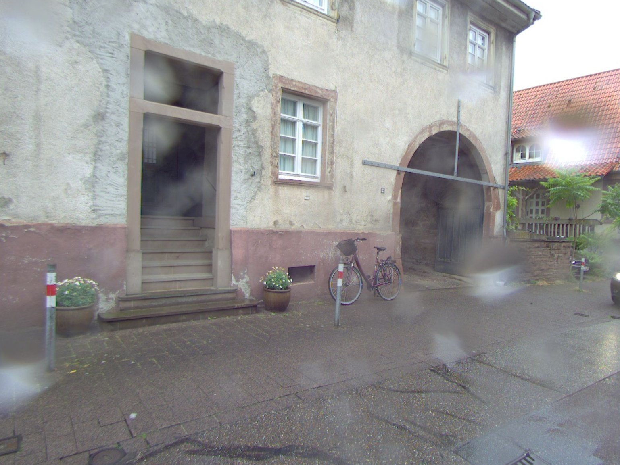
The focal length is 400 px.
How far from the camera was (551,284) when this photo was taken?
1079cm

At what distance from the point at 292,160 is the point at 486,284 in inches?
254

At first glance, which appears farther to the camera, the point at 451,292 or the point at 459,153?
the point at 459,153

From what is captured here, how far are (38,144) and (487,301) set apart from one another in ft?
25.8

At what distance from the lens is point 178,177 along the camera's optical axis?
758cm

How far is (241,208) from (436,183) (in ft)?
24.8

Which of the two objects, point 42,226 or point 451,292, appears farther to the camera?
point 451,292

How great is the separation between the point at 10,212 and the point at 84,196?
77 cm

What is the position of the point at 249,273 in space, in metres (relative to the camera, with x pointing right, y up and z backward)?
(-0.98, -0.63, -6.41)

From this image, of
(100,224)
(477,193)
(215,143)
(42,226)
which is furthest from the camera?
(477,193)

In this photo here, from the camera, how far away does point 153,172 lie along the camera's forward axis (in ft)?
24.1

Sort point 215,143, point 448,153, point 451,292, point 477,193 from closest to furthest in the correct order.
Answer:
point 215,143, point 451,292, point 477,193, point 448,153

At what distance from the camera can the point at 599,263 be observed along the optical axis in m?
14.8

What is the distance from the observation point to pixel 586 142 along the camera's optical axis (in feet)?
61.6

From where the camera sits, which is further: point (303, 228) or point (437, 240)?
point (437, 240)

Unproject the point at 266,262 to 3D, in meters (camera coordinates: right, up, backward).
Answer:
(-0.72, -0.48, -6.59)

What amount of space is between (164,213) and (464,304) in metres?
5.80

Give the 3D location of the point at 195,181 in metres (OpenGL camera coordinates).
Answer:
(-2.22, 0.94, -7.72)

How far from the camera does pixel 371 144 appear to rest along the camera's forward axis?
8.01 m

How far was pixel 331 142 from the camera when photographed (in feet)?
24.3

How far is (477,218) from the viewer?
36.1 ft

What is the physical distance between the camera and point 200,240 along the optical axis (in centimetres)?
710

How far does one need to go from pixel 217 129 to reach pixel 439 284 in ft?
21.9
